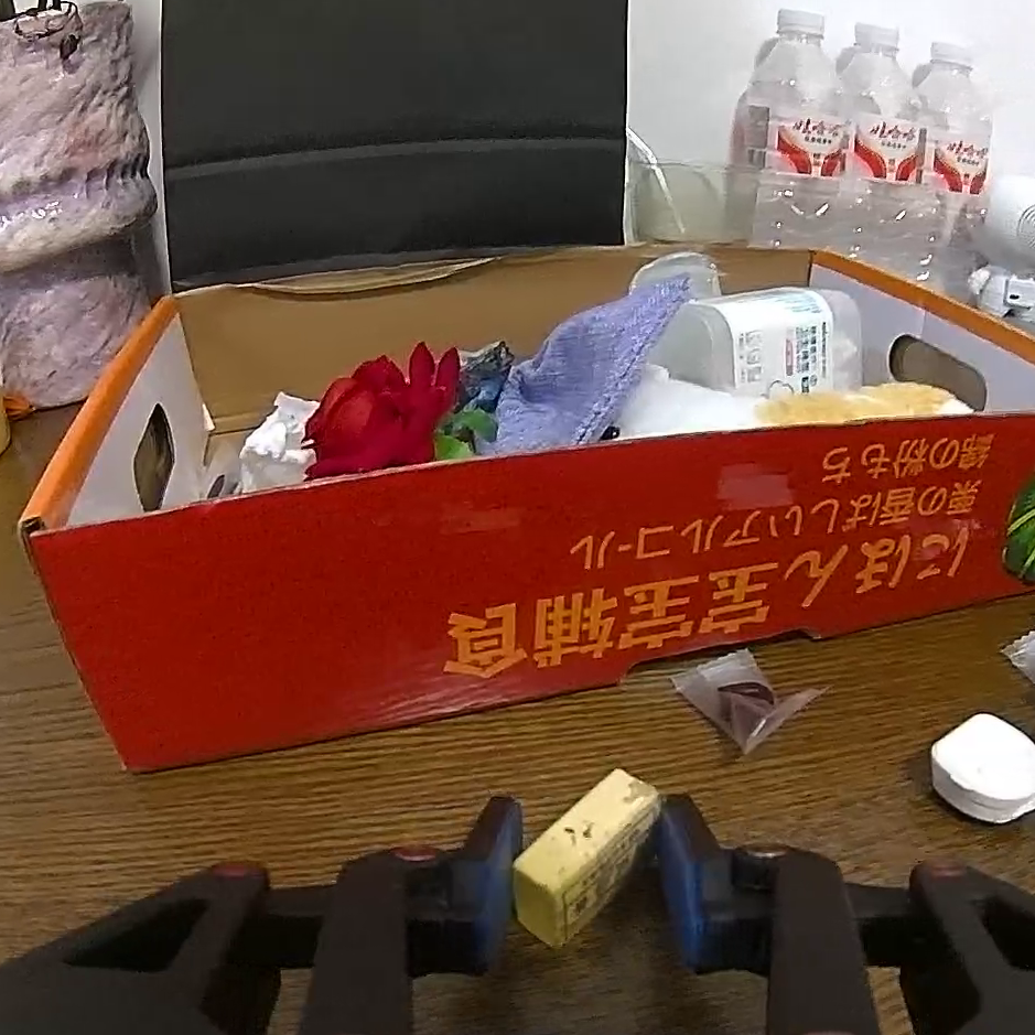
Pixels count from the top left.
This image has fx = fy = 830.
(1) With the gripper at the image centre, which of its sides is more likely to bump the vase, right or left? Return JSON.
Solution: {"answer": "left"}
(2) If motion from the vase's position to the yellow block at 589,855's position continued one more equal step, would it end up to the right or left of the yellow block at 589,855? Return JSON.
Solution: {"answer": "right"}
